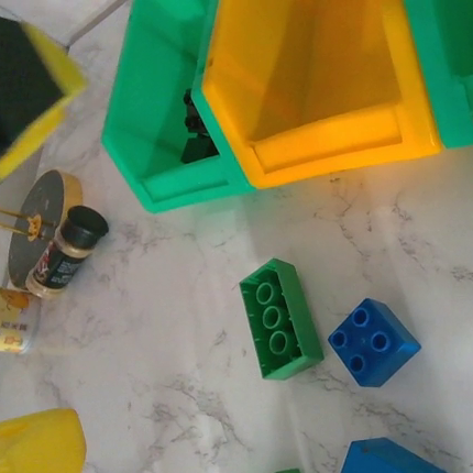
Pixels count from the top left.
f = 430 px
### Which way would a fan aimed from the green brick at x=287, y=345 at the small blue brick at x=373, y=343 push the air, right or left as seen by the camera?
Right

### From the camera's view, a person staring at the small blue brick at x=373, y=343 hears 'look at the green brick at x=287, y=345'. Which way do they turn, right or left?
Left

